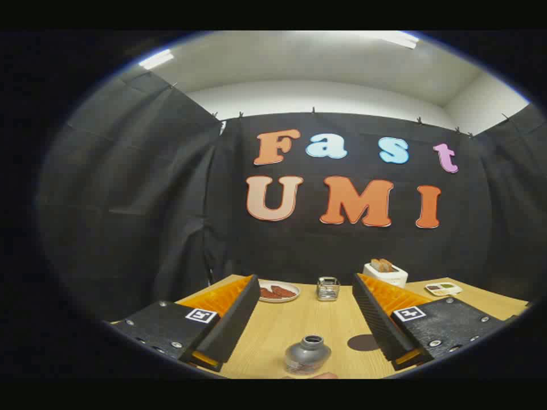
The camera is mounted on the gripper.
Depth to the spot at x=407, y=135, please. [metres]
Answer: approx. 0.88 metres
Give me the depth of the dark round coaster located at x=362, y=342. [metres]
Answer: approx. 0.32 metres
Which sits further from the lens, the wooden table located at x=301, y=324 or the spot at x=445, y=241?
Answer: the spot at x=445, y=241
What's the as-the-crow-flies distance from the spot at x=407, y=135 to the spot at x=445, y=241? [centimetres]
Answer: approx. 80 centimetres
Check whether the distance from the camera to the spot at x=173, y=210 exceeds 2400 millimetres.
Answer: no
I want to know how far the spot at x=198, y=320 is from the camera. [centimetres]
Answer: approx. 7 centimetres
